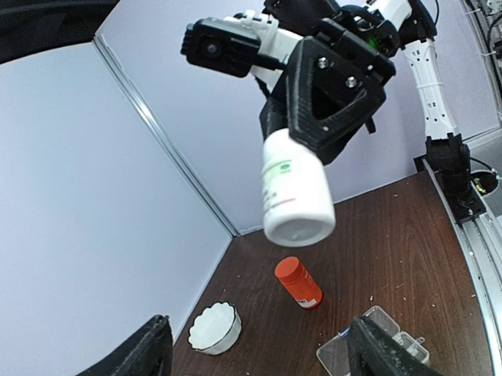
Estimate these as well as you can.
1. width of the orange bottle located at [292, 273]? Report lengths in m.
About 0.050 meters across.
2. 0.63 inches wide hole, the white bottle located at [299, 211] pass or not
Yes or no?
No
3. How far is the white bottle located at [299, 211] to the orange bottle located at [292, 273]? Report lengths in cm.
About 38.6 centimeters apart.
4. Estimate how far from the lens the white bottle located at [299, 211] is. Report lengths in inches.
3.8 inches from the camera.
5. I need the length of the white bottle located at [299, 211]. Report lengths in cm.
Roughly 4.5 centimeters at its longest.
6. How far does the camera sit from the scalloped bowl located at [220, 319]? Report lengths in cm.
59.0 centimeters.
